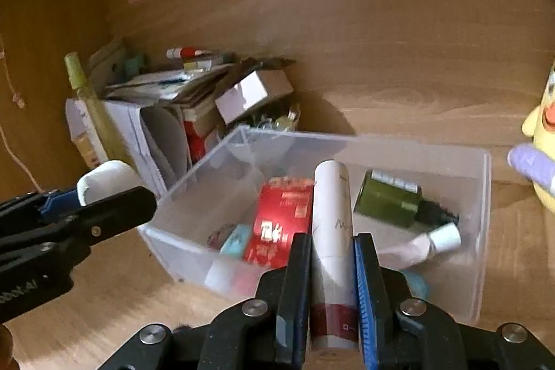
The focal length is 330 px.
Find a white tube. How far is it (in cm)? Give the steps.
Pixel: (332, 252)
Endpoints: (313, 255), (353, 255)
Span in the image = 353 - 313 = 40 px
Physical span ≈ 1.3 cm
Distance = focal length × physical span / span in the image = 330 × 1.3 / 40 = 10.7 cm
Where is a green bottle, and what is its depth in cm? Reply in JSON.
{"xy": [388, 201], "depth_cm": 27.6}
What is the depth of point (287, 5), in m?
0.368
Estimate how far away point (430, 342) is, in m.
0.061
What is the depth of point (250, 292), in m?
0.223
